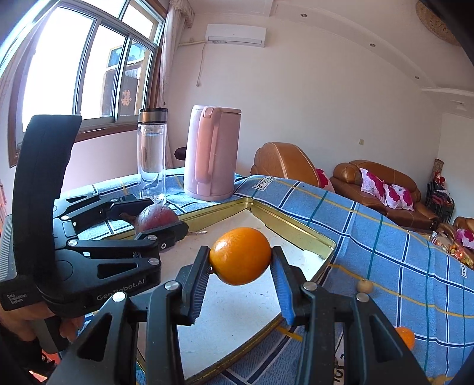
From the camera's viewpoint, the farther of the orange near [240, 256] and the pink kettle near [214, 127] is the pink kettle.
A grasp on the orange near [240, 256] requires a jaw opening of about 4 cm.
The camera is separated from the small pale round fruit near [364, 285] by 20 cm.
